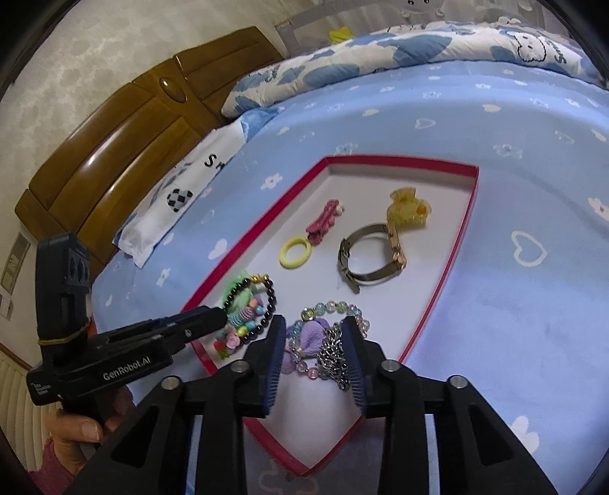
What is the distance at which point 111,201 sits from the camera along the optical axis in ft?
2.168

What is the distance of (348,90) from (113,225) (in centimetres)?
97.5

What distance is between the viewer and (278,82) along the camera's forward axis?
0.805 metres

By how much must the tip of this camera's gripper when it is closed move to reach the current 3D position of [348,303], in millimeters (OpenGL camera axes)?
(30, 2, -54)

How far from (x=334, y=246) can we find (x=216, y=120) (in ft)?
3.558

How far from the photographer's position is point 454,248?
5.60 inches

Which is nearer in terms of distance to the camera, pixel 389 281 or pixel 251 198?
pixel 389 281

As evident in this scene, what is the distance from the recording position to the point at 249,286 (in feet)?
0.732

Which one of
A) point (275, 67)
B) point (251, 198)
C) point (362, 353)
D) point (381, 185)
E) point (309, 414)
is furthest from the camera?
point (275, 67)

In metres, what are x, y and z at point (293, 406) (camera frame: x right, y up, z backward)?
(-0.011, -0.105, -0.146)

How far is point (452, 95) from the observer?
0.315m

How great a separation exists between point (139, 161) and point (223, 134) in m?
0.426

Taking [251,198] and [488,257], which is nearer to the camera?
[488,257]

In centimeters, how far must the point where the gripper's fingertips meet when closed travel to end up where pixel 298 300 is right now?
8.0

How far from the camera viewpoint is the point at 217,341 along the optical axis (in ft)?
0.670

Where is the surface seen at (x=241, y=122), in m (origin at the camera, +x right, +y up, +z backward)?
(-0.226, 0.467, -0.669)

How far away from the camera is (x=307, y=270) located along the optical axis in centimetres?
22.7

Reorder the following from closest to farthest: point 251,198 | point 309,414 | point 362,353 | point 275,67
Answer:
1. point 362,353
2. point 309,414
3. point 251,198
4. point 275,67

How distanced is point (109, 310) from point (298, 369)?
0.559 metres

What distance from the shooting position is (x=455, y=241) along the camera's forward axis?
0.169m

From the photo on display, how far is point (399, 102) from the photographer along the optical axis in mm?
375

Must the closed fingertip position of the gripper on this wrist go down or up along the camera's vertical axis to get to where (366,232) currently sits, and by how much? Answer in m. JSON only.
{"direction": "up", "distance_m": 0.063}

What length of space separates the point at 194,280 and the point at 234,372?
0.276 meters

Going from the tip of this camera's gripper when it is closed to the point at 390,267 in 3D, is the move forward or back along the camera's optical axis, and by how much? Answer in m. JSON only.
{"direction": "forward", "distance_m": 0.044}

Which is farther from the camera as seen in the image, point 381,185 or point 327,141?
point 327,141

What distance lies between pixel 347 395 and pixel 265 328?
0.322 feet

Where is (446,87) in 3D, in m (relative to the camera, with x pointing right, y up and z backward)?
(0.304, 0.382, -0.343)
